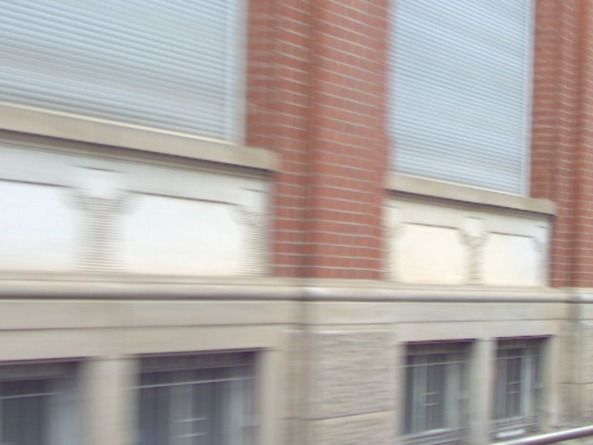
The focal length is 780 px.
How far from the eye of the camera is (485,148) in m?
7.53

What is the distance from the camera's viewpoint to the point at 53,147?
13.9 feet

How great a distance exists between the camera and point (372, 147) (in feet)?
18.9

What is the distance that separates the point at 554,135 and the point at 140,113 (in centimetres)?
470

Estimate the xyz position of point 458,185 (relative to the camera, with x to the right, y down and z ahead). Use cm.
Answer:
(136, -28, 676)

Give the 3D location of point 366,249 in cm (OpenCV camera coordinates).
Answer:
(50, 19, 571)

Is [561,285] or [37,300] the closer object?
[37,300]

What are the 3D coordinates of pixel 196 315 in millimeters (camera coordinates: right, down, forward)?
(-609, 541, 4651)

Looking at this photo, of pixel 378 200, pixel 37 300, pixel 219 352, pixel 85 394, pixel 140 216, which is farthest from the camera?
pixel 378 200

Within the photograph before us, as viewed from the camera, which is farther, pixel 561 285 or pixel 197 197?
pixel 561 285

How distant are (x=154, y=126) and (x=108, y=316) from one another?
4.31 feet

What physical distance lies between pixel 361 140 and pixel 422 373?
2073mm

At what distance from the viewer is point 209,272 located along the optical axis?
493cm

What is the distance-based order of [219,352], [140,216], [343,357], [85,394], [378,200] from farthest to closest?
1. [378,200]
2. [343,357]
3. [219,352]
4. [140,216]
5. [85,394]

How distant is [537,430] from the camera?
298 inches

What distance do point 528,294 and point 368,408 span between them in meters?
2.54

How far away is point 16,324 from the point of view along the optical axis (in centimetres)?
384

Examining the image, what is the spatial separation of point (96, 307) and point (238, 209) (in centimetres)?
133

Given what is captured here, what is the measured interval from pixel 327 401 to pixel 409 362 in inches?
49.3

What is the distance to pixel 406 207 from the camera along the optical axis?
20.9 feet

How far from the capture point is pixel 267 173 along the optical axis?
208 inches

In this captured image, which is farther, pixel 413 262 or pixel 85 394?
pixel 413 262

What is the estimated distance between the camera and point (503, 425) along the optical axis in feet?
23.5
